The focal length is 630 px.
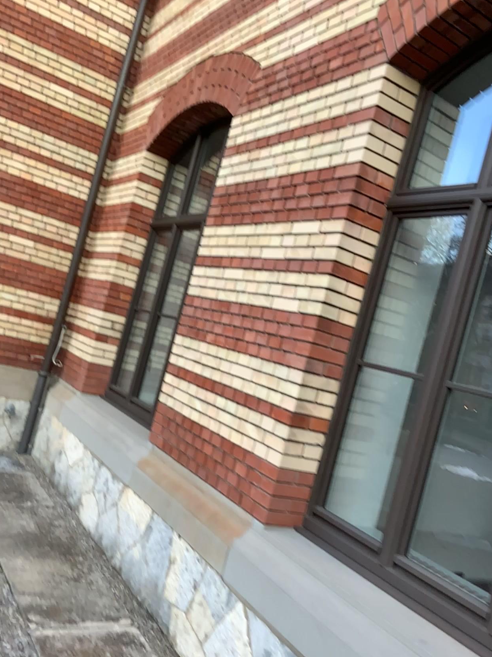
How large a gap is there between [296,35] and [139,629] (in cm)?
363

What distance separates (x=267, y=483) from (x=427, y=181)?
1.80m

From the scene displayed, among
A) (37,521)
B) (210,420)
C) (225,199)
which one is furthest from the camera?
(37,521)

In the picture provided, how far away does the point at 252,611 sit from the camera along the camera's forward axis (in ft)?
9.40

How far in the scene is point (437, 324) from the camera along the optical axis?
2736 millimetres

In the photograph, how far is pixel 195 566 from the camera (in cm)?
336

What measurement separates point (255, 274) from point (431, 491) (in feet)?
8.01

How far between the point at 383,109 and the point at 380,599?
227 centimetres

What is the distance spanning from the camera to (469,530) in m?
4.80

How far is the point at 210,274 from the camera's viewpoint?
4.14 meters

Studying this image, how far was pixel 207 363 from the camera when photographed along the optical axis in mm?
3903

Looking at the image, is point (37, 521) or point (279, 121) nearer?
point (279, 121)

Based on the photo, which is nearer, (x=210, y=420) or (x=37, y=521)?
(x=210, y=420)

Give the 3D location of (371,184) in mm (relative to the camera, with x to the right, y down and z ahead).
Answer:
(622, -711, 3155)

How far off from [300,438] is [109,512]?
1.99 metres

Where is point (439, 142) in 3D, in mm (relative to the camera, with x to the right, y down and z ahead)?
(1045, -998, 3434)

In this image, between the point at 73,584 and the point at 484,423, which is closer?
the point at 73,584

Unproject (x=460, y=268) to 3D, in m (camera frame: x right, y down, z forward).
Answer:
(0.93, -0.26, 2.74)

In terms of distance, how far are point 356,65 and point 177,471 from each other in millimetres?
2538

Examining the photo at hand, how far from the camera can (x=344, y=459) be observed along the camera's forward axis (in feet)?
11.0

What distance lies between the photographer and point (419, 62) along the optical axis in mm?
3140

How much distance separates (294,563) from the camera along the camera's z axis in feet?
9.17

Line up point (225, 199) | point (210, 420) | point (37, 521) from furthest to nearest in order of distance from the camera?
1. point (37, 521)
2. point (225, 199)
3. point (210, 420)
